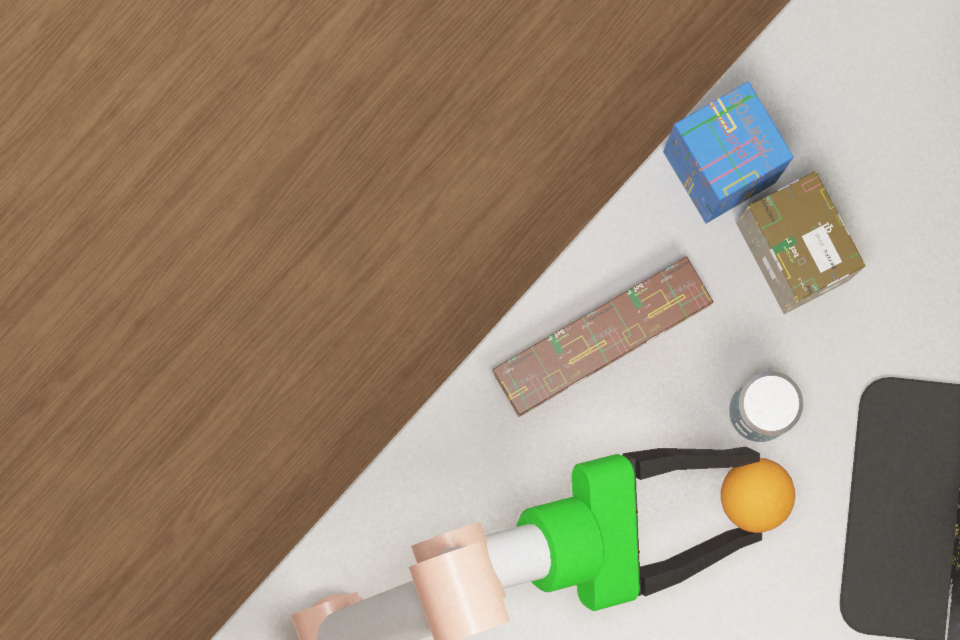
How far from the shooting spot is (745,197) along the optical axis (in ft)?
11.281

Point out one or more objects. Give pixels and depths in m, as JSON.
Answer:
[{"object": "box", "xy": [727, 152], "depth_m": 3.286}]

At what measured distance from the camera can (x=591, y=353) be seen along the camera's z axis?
135.20 inches

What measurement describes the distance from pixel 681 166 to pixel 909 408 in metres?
0.288

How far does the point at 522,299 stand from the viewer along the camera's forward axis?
3.479 metres

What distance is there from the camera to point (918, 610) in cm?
345.0

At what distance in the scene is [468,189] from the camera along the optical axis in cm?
421.5

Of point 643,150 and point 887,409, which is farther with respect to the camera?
point 643,150

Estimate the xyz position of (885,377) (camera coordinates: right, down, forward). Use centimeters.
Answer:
(34.5, 4.9, 346.6)

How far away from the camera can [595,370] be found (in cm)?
343.4

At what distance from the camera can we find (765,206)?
333.0cm

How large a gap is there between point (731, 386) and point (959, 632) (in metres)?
0.334

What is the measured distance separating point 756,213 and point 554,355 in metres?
0.226

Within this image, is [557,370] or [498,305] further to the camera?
[498,305]

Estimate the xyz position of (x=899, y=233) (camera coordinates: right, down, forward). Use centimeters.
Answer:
(35.9, -7.4, 348.3)

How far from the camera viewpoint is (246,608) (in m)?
3.459

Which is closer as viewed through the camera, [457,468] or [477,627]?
[477,627]

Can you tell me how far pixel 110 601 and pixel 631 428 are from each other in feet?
2.946
